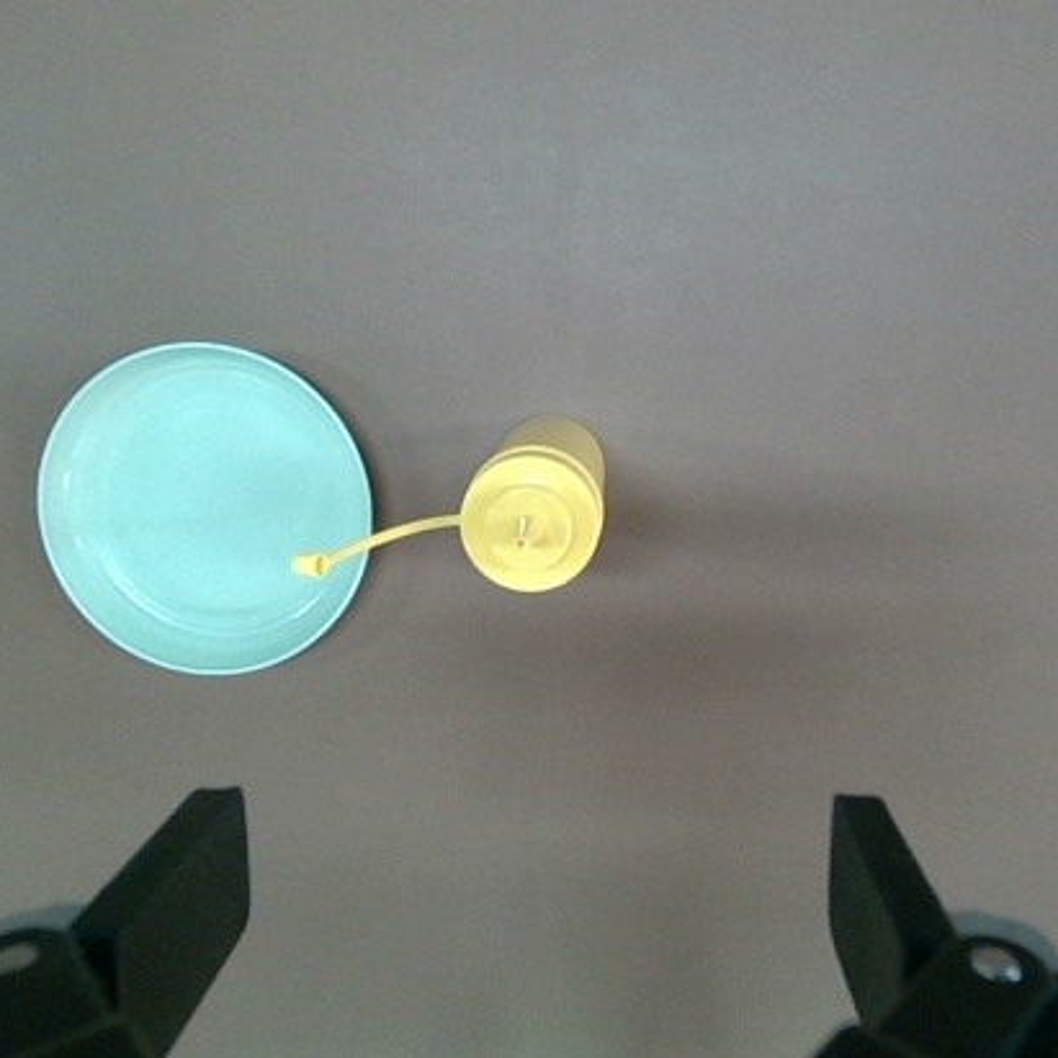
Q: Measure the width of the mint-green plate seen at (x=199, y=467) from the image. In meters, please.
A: roughly 0.196 meters
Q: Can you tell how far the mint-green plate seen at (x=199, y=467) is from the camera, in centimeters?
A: roughly 59.6 centimeters
